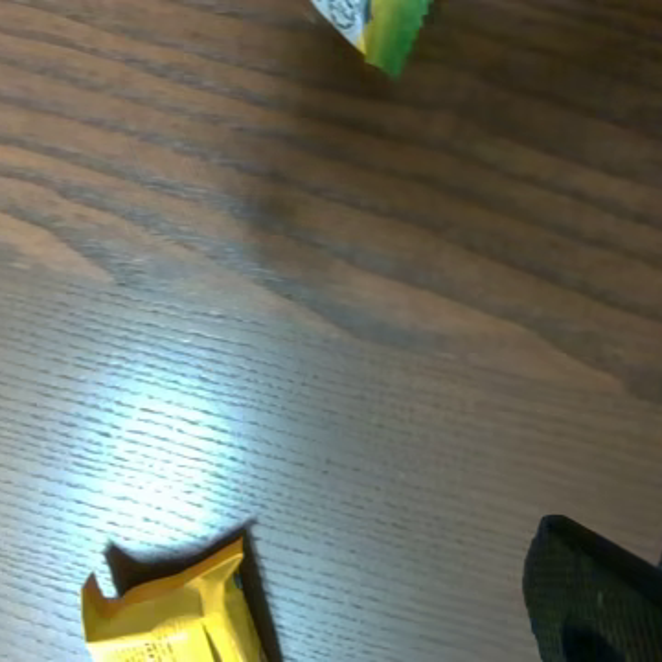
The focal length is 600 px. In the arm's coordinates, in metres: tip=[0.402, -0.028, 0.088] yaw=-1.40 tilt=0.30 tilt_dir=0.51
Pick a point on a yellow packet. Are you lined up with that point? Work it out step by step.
Yellow packet: pixel (179, 618)
Spot straight below the gripper: (276, 383)
Offset right in the image: about -0.027 m
Offset up in the image: about -0.070 m
Image right, in the arm's axes = (cos(yaw), sin(yaw)) = (cos(-1.40), sin(-1.40)) = (0.170, -0.985)
Image up, in the arm's axes = (-sin(yaw), cos(yaw)) = (0.985, 0.170)
Move = offset right * image right + offset up * image up = -0.027 * (0.170, -0.985) + (-0.070) * (0.985, 0.170) = (-0.074, 0.015) m
Target = tip + move = (0.402, -0.028) + (-0.074, 0.015) = (0.328, -0.013) m
Length of the move = sqrt((-0.074)^2 + 0.015^2) = 0.076 m
Lined up (within 0.02 m)? 0.076 >= 0.02, so no
